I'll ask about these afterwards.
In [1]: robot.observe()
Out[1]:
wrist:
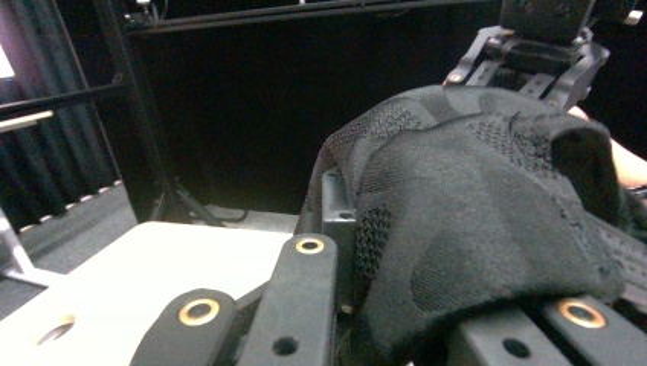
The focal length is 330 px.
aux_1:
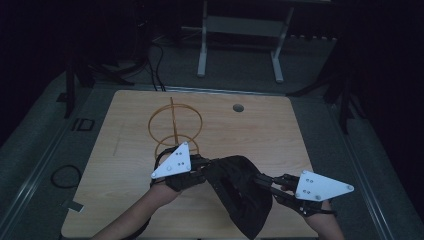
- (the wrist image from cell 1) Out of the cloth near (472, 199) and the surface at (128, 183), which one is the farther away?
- The surface at (128, 183)
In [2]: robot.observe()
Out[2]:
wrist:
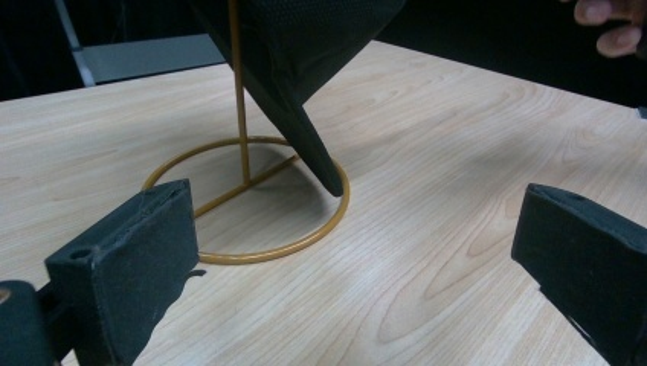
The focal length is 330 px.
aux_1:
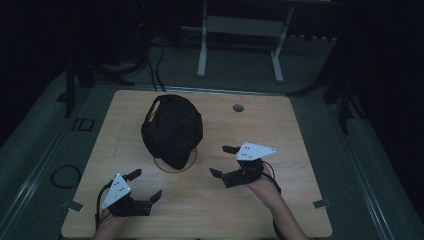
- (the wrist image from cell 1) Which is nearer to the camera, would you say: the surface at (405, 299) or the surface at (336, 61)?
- The surface at (405, 299)
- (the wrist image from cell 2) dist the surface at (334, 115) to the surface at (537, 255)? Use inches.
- 12.7 inches
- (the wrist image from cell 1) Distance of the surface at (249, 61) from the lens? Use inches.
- 47.4 inches
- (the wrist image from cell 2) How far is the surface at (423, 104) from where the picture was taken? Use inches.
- 16.9 inches
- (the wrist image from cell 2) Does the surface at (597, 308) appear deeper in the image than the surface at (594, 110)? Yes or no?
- No
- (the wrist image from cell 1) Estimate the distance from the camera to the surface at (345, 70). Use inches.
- 43.5 inches
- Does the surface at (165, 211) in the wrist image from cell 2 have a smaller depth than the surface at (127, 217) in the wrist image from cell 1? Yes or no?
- Yes
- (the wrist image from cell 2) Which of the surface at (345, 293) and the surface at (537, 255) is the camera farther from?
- The surface at (345, 293)
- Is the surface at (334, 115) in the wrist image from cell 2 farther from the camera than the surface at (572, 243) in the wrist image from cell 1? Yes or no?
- Yes
